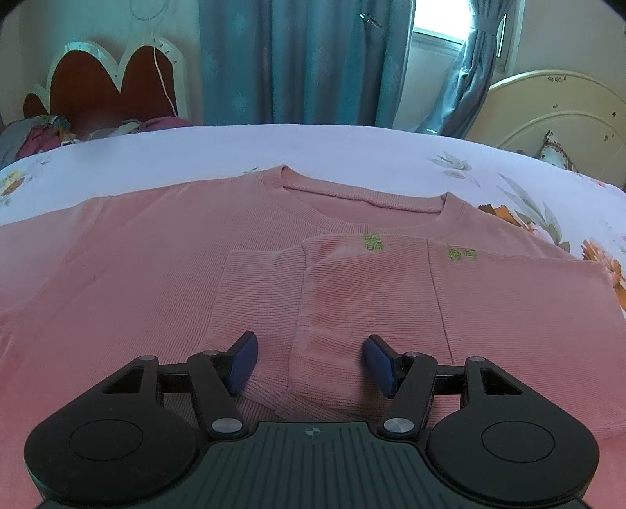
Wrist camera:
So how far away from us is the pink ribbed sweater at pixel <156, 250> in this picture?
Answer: 18.7 centimeters.
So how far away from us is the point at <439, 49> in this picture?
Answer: 86.1 centimeters.
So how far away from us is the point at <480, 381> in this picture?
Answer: 6.9 centimeters.
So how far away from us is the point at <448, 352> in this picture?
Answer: 14.0 centimeters.
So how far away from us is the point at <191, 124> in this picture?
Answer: 115.9 centimeters.
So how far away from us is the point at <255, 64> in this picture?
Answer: 92.2 centimeters.
